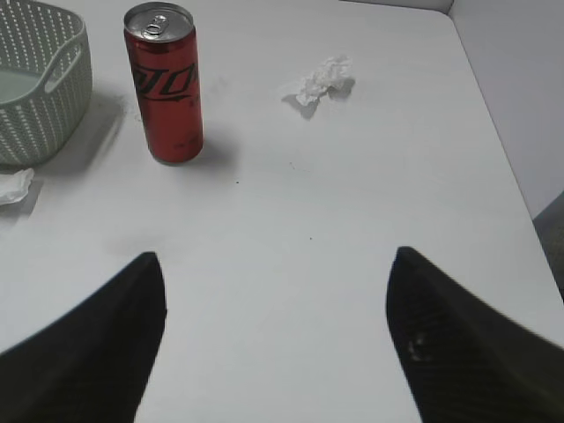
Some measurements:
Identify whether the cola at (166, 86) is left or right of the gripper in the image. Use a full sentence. To center on the cola at (166, 86), the arm must translate left.
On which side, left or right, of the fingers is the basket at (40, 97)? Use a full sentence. In the photo, the basket at (40, 97) is found to the left of the gripper.
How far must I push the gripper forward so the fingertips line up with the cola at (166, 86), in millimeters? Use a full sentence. Along the tool axis, the cola at (166, 86) sits beyond the tool tip by 272 mm.
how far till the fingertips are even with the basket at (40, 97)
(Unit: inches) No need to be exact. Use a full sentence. Along where the gripper points, the separation between its tips and the basket at (40, 97) is 11 in.
